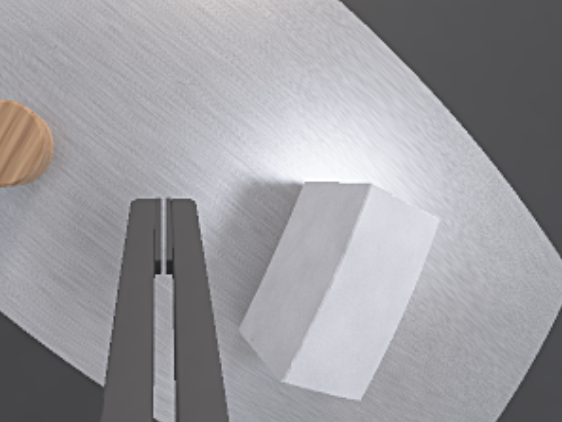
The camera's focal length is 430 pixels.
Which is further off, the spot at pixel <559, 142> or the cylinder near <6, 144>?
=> spot at pixel <559, 142>
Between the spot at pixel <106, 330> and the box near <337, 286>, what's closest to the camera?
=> box near <337, 286>
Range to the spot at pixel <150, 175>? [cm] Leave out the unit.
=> 22.3
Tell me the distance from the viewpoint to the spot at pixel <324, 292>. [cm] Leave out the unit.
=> 18.7
